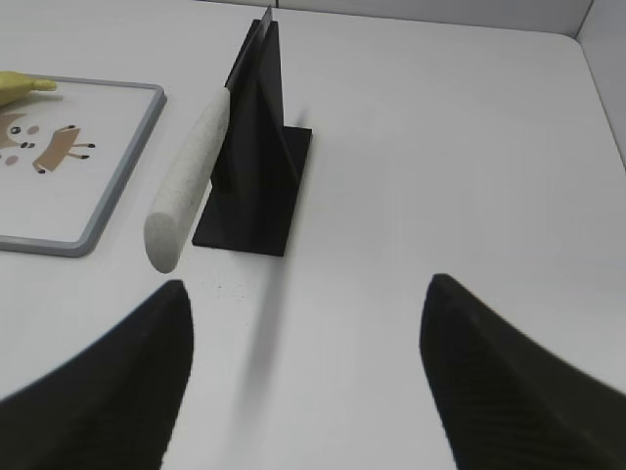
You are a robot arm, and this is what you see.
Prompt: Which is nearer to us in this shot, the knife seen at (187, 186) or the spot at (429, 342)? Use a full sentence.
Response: Of the knife seen at (187, 186) and the spot at (429, 342), the camera is closer to the spot at (429, 342).

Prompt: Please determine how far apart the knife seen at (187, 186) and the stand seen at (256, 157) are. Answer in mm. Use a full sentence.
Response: From the knife seen at (187, 186) to the stand seen at (256, 157) it is 137 millimeters.

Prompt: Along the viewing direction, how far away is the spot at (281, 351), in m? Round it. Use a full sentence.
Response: From the lens, the spot at (281, 351) is about 0.34 meters away.

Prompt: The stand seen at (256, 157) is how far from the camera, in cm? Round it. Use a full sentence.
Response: Measured from the camera, the stand seen at (256, 157) is 38 centimeters away.

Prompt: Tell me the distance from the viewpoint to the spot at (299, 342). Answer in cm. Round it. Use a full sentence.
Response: In this image, the depth of the spot at (299, 342) is roughly 35 centimeters.

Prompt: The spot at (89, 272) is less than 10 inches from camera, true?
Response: no

